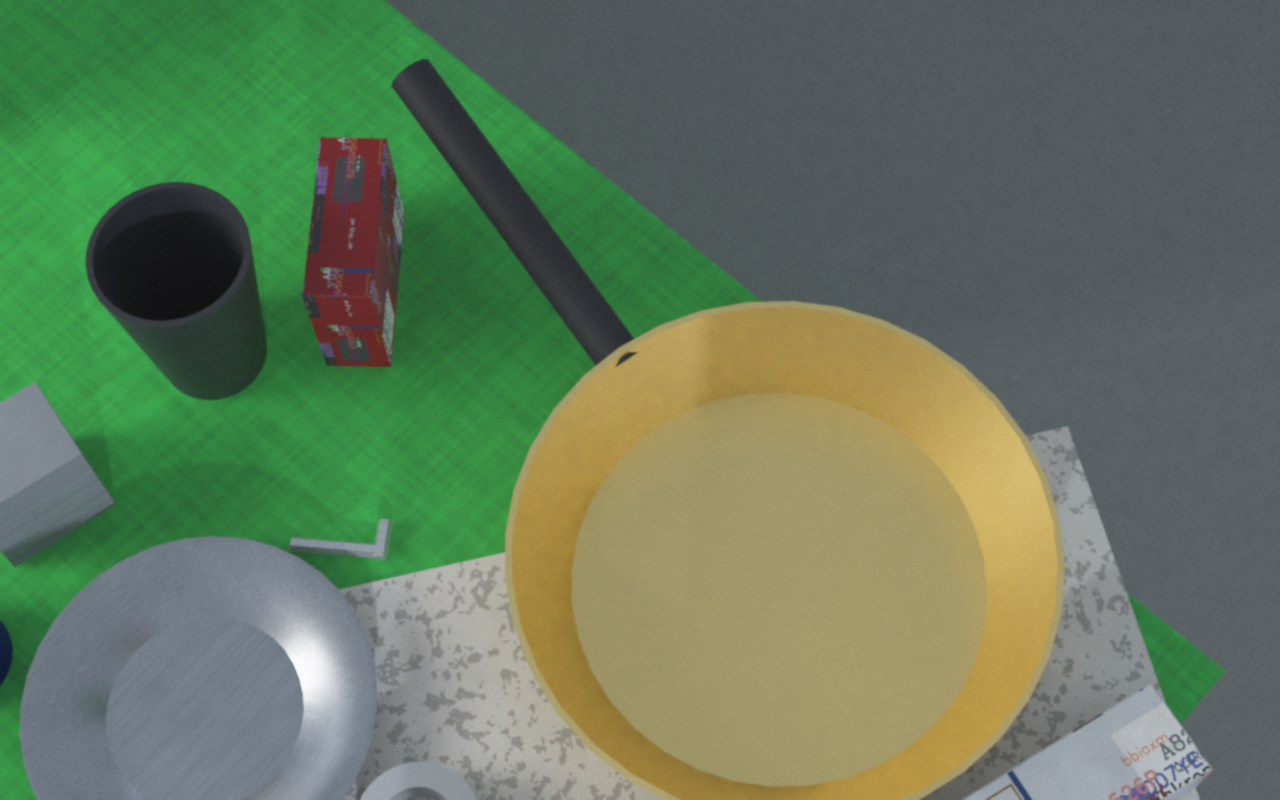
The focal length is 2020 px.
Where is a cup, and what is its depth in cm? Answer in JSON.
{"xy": [179, 276], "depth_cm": 93.9}
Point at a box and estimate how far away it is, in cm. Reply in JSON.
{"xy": [354, 252], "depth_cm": 90.0}
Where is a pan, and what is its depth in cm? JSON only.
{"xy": [766, 536], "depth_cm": 91.3}
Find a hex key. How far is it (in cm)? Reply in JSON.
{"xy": [348, 547], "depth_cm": 91.3}
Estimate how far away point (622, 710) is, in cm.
88.1
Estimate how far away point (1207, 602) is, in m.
1.537
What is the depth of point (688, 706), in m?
0.881
